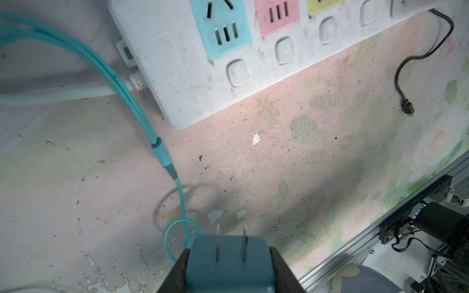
[INFO] offset to the power strip at (212, 50), gripper frame: 11 mm left / 98 mm up / 63 mm forward
